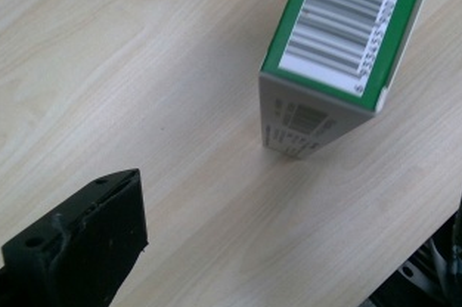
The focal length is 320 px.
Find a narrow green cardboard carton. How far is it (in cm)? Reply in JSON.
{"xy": [338, 43], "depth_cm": 7.0}
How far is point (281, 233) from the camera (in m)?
0.206
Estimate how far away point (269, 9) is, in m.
0.215
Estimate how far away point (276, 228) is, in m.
0.207
